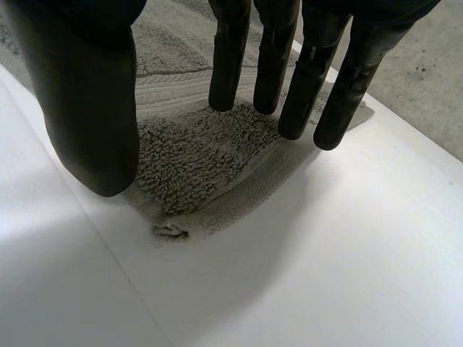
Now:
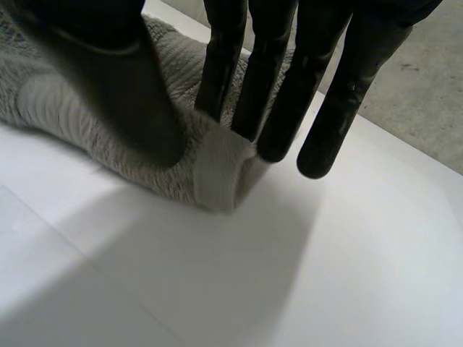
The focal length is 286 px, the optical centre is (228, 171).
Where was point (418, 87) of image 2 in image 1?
out of view
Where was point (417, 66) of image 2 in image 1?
out of view
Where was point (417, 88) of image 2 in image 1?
out of view
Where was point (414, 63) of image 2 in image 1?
out of view
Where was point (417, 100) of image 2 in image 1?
out of view
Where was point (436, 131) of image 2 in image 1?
out of view
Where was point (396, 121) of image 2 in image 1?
out of view
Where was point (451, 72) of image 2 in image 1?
out of view
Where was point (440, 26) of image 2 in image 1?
out of view
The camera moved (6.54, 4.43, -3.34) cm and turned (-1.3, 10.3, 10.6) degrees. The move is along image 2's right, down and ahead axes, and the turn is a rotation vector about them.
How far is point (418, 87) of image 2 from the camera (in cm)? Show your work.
Same point in image 1: out of view, so can't triangulate
Depth by eye ≈ 48.9 cm
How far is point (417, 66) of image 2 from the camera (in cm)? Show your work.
Same point in image 1: out of view, so can't triangulate
Depth by eye ≈ 47.9 cm
